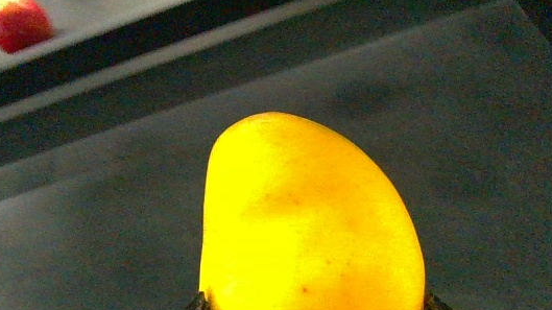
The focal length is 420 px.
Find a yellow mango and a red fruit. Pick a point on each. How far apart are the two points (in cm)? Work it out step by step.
Yellow mango: at (313, 268), depth ~ 8.7 cm
Red fruit: at (14, 20), depth ~ 64.5 cm
Gap in the image plane ~ 51.5 cm
Depth gap = 64.5 - 8.7 = 55.8 cm
Distance = sqrt(gap in the image plane**2 + depth gap**2) = sqrt(51.5**2 + 55.8**2) = 75.9 cm
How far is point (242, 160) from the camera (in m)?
0.106
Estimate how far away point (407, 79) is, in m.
0.453
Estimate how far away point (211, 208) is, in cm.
10.6
